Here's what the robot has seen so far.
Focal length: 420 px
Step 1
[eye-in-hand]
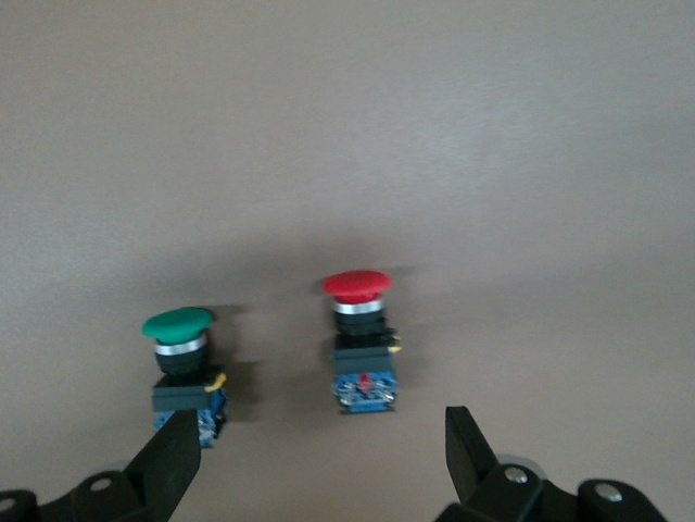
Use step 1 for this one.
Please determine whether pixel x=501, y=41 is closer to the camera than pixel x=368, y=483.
yes

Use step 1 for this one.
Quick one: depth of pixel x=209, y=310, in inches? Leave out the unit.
10

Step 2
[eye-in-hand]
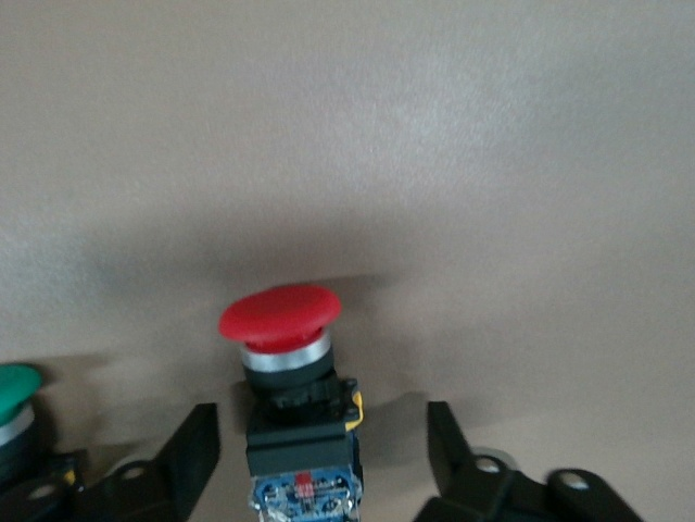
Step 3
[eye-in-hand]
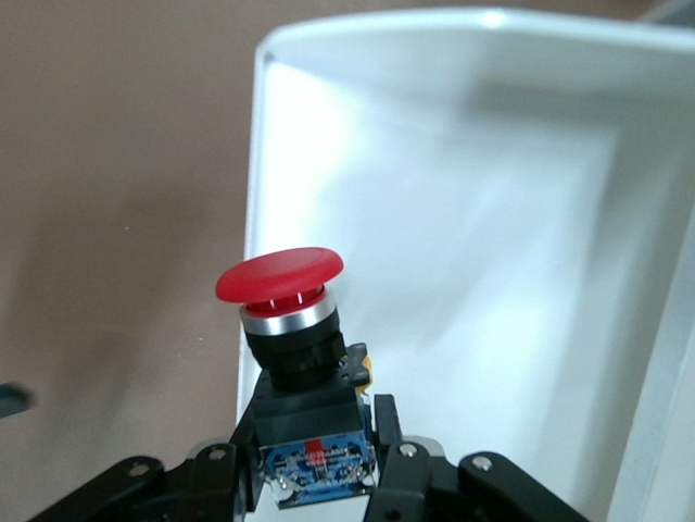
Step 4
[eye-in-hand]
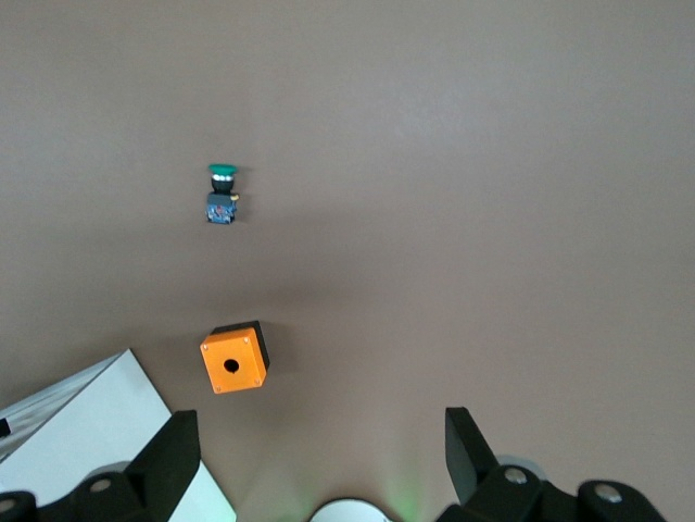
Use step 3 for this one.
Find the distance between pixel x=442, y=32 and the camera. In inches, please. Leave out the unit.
5

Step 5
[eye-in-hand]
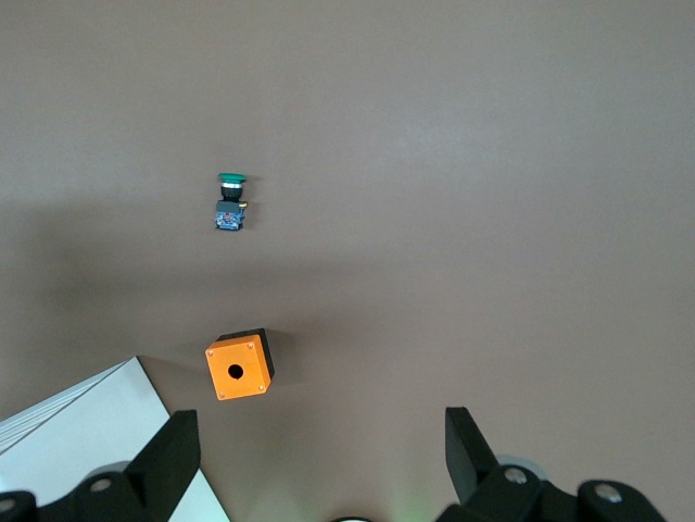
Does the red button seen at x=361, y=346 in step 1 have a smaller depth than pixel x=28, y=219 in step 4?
yes

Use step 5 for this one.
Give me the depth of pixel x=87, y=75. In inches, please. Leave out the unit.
23

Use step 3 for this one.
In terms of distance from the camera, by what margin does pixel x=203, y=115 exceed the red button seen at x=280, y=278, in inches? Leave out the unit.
8

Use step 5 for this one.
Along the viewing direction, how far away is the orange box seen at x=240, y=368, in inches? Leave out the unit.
24

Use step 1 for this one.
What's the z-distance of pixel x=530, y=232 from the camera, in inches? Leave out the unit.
10

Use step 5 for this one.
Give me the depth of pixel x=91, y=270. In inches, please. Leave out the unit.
25

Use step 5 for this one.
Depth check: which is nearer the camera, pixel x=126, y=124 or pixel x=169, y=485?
pixel x=169, y=485

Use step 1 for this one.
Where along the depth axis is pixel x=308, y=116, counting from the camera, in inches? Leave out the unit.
10

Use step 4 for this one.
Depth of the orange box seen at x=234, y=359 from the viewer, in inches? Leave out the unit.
23

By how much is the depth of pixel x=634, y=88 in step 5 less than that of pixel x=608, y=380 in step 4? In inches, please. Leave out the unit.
4

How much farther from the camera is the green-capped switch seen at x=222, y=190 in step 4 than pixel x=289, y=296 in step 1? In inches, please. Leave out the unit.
12

